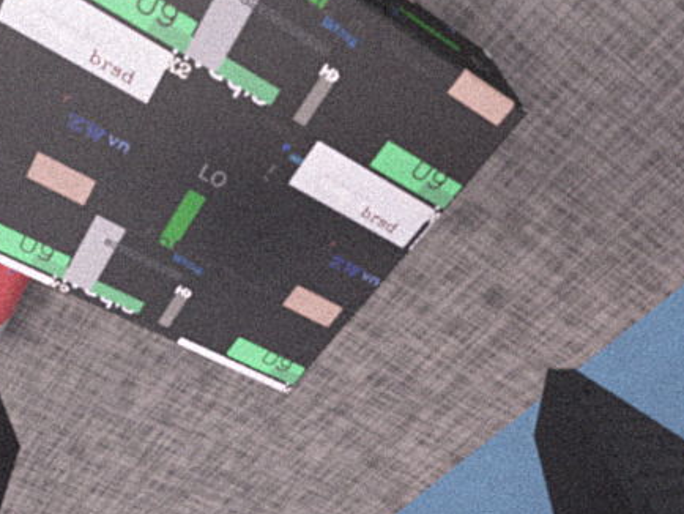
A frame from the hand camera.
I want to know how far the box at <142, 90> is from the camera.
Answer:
Roughly 14.5 centimetres.
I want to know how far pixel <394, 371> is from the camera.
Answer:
Roughly 25.9 centimetres.
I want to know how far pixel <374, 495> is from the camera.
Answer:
Roughly 30.2 centimetres.
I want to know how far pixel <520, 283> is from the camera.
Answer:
Roughly 23.6 centimetres.
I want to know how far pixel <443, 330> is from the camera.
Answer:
Roughly 24.8 centimetres.
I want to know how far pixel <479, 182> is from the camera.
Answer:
Roughly 21.3 centimetres.
